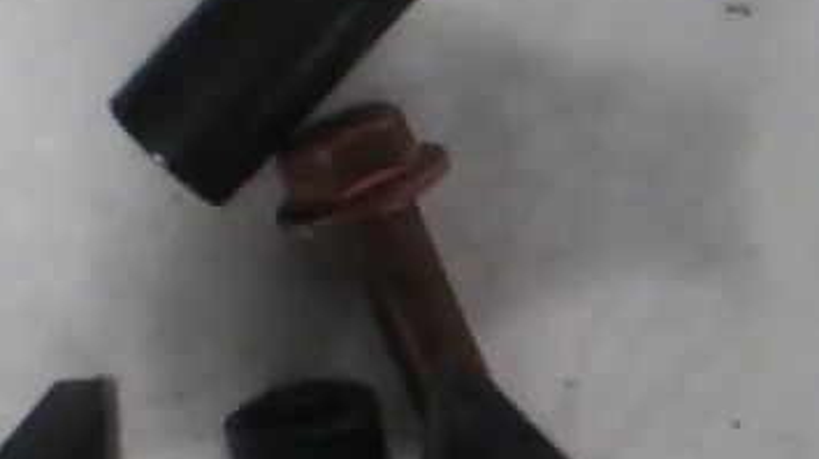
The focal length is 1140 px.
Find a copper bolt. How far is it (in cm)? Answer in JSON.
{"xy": [358, 170], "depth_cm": 12.7}
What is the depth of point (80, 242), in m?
0.14
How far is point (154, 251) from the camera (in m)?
0.14
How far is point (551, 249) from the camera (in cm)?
14.0
